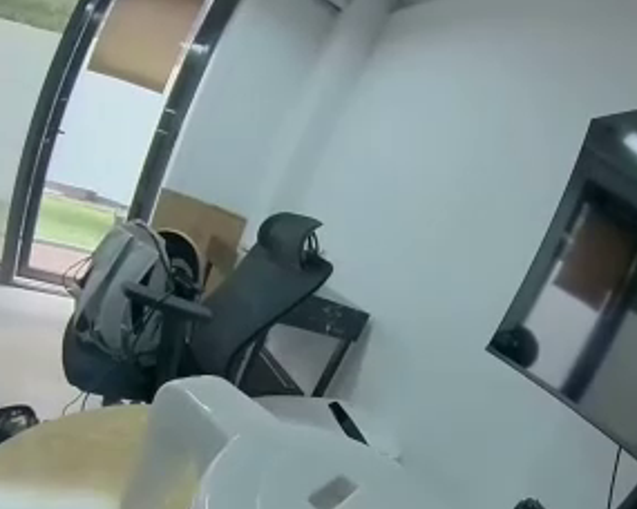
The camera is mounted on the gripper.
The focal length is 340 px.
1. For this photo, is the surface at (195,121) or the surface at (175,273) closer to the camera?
the surface at (175,273)
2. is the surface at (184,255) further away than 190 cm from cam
no
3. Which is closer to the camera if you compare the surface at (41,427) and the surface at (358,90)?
the surface at (41,427)
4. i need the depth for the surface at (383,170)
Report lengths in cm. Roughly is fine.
approximately 168 cm
